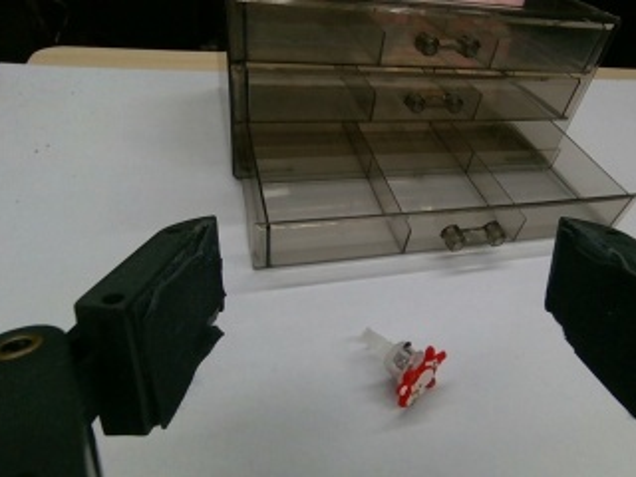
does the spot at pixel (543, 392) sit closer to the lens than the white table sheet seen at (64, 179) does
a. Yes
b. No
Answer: a
